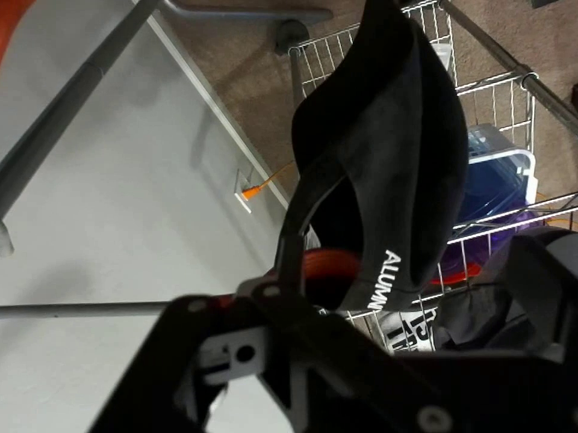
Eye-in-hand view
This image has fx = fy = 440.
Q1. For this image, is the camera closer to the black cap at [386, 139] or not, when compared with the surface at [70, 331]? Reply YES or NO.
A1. YES

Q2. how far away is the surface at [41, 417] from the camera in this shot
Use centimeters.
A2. It's 52.5cm away.

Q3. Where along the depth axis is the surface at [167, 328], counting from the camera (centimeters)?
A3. Its depth is about 10.5cm.

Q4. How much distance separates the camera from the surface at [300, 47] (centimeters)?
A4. Somewhere near 117.8cm.

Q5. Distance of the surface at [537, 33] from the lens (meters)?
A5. It's about 1.246m away.

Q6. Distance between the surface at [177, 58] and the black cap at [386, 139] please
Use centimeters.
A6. approx 108.6cm

